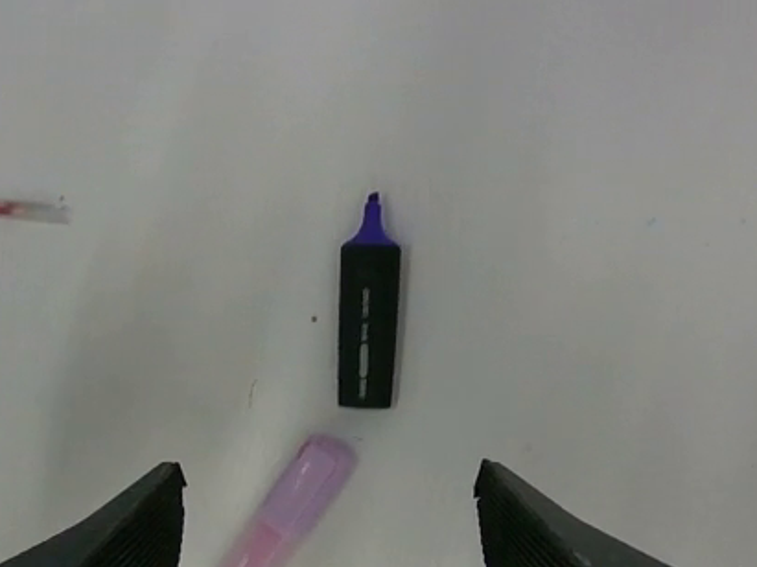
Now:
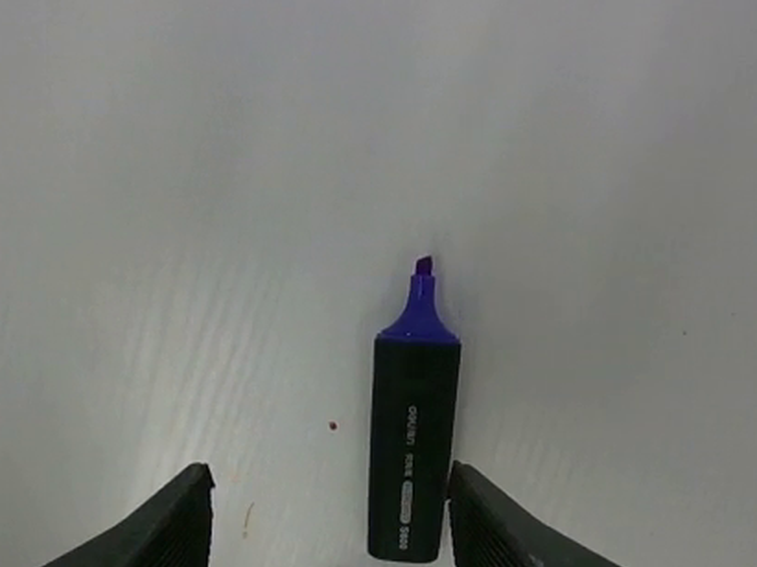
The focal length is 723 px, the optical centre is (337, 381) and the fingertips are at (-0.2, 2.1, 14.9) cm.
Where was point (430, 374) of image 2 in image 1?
[378, 264]
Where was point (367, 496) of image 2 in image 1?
[337, 363]
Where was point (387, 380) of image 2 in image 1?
[350, 276]
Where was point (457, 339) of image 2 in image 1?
[399, 246]
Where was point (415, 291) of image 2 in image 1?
[368, 214]
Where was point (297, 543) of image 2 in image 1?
[285, 406]
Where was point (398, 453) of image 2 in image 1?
[357, 326]
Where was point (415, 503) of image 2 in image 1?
[370, 361]
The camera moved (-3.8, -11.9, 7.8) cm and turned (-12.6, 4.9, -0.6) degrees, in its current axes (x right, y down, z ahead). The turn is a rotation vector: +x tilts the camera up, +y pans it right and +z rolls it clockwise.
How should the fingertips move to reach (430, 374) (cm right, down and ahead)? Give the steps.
Same point in image 1: (378, 264)
Lens distortion: small
With the camera's turn undone = (378, 264) rotated by (12.6, -4.9, 0.6) degrees = (319, 92)
Disparity in y = 92 - 374 = -282 px
Pixels from centre = 92 - 381 = -289 px
Depth = (focal length * move down - pixels from centre * move ahead) / disparity = (723 * (-11.9) - (-289) * 7.8) / (-282) = (-8603.7 - (-2254.2)) / (-282) = -6349.5 / (-282) = 22.5 cm
Right of the camera = (x - centre x) * depth / focal length = (430 - 337) * 22.5 / 723 = 2.9 cm
Down from the camera = (y - centre y) * depth / focal length = (374 - 381) * 22.5 / 723 = -0.2 cm
Offset = (right, down, depth) - fingertips = (2.9, -0.2, 22.5) - (-0.2, 2.1, 14.9) = (3.1, -2.3, 7.6) cm
Between the fingers? no
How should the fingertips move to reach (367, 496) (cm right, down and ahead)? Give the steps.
Same point in image 1: (337, 363)
Lens distortion: small
With the camera's turn undone = (337, 363) rotated by (12.6, -4.9, 0.6) degrees = (275, 200)
Disparity in y = 200 - 496 = -296 px
Pixels from centre = 200 - 381 = -181 px
Depth = (focal length * move down - pixels from centre * move ahead) / disparity = (723 * (-11.9) - (-181) * 7.8) / (-296) = (-8603.7 - (-1411.8)) / (-296) = -7191.9 / (-296) = 24.3 cm
Right of the camera = (x - centre x) * depth / focal length = (367 - 337) * 24.3 / 723 = 1.0 cm
Down from the camera = (y - centre y) * depth / focal length = (496 - 381) * 24.3 / 723 = 3.9 cm
Offset = (right, down, depth) - fingertips = (1.0, 3.9, 24.3) - (-0.2, 2.1, 14.9) = (1.2, 1.8, 9.4) cm
Between the fingers? no
